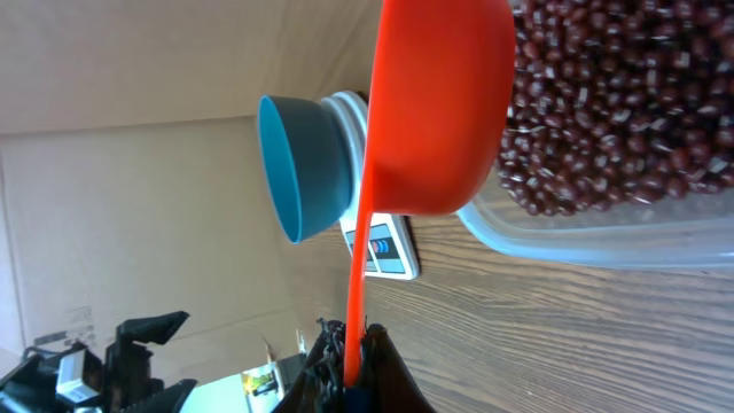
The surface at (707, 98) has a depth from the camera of 0.122m.
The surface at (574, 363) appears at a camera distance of 0.227m.
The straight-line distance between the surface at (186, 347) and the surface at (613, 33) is 1.187m.
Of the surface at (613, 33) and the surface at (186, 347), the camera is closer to the surface at (613, 33).
